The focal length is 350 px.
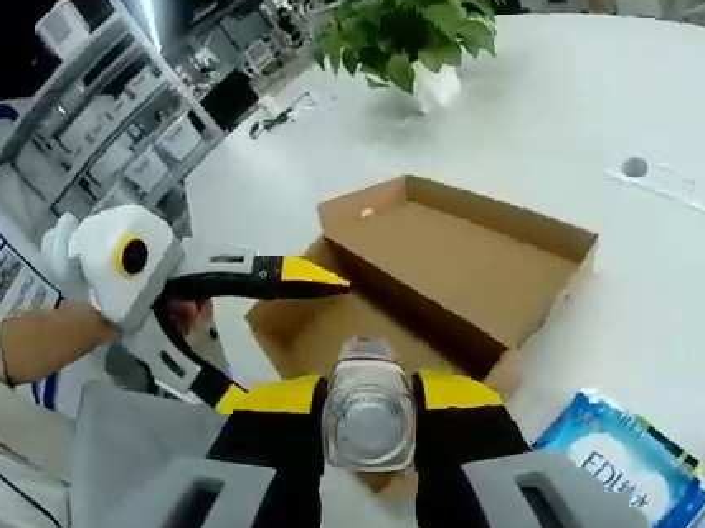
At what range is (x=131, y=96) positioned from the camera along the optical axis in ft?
8.274

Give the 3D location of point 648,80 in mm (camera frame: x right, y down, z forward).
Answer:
(526, -308, 381)

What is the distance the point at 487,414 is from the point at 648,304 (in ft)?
1.017

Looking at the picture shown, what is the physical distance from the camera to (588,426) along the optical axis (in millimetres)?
210

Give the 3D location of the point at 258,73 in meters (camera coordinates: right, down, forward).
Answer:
(-1.668, -3.239, 5.196)

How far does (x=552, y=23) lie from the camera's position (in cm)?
66.2

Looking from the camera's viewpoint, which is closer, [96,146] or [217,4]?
[96,146]

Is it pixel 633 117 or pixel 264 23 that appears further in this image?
pixel 264 23

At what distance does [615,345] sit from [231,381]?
0.325 metres

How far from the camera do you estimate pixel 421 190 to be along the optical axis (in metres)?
0.483

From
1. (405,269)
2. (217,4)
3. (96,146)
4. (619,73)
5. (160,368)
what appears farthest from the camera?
(217,4)

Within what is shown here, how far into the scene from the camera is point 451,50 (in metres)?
0.526

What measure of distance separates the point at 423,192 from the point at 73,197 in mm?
3762

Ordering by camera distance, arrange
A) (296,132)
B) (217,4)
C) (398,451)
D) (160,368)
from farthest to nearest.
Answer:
(217,4) → (296,132) → (160,368) → (398,451)

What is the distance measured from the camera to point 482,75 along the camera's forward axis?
67.0 centimetres

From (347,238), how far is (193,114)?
220.6 cm

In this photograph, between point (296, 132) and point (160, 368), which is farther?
point (296, 132)

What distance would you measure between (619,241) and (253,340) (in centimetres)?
53.6

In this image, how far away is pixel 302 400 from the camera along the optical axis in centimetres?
9.2

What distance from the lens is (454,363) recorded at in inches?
13.55

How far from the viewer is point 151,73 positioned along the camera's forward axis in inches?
98.74

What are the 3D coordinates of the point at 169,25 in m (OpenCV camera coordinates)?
(-3.212, -3.925, 4.276)

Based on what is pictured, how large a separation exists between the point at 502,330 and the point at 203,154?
7.297ft
